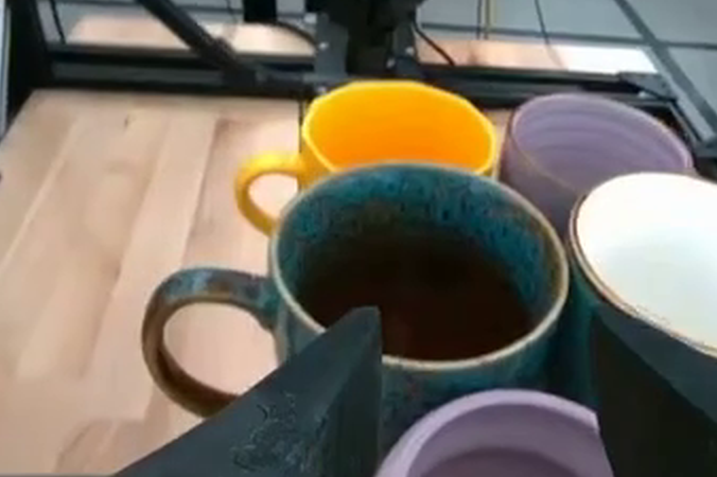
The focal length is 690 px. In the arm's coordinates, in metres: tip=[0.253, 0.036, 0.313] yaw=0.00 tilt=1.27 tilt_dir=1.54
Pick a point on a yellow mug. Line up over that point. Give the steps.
Yellow mug: at (382, 121)
Going straight down, the gripper lands: below the picture
Offset right in the picture ≈ -0.025 m
Offset up in the picture ≈ 0.226 m
Picture right, in the arm's axes = (cos(yaw), sin(yaw)) = (cos(0.00), sin(0.00)) = (1.000, 0.000)
Picture up, in the arm's axes = (-sin(yaw), cos(yaw)) = (0.000, 1.000)
Move = offset right · picture right + offset up · picture up = -0.025 · (1.000, 0.000) + 0.226 · (0.000, 1.000) = (-0.025, 0.226) m
Target = tip + move = (0.253, 0.036) + (-0.025, 0.226) = (0.228, 0.262) m
Distance to move = √((-0.025)² + 0.226²) = 0.227 m
Lined up before moving (within 0.02 m)? 0.227 ≥ 0.02, so no
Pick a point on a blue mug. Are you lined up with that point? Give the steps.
Blue mug: at (406, 238)
Going straight down, the gripper lands: below the picture
Offset right in the picture ≈ -0.010 m
Offset up in the picture ≈ 0.137 m
Picture right, in the arm's axes = (cos(yaw), sin(yaw)) = (cos(0.00), sin(0.00)) = (1.000, 0.000)
Picture up, in the arm's axes = (-sin(yaw), cos(yaw)) = (0.000, 1.000)
Move = offset right · picture right + offset up · picture up = -0.010 · (1.000, 0.000) + 0.137 · (0.000, 1.000) = (-0.010, 0.137) m
Target = tip + move = (0.253, 0.036) + (-0.010, 0.137) = (0.243, 0.173) m
Distance to move = √((-0.010)² + 0.137²) = 0.137 m
Lined up (within 0.02 m)? 0.137 ≥ 0.02, so no
